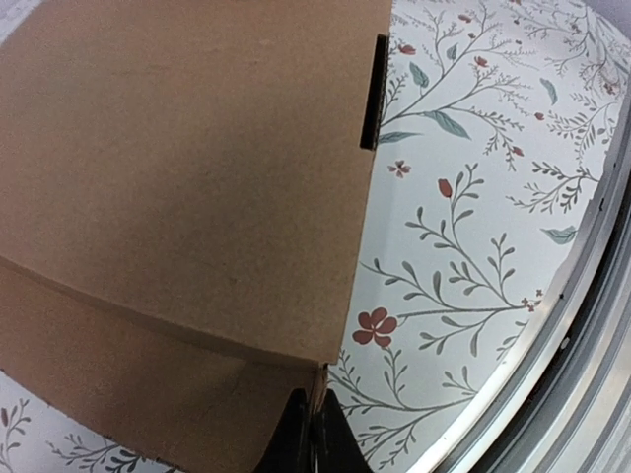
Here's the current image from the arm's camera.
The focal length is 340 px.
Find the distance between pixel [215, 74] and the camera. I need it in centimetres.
11.9 cm

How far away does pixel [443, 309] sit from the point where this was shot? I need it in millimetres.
142 mm

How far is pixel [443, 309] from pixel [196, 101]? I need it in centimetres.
13.6 cm

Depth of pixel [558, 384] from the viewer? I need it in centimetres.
13.3 cm

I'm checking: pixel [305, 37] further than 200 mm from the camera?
nope

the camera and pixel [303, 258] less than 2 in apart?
nope

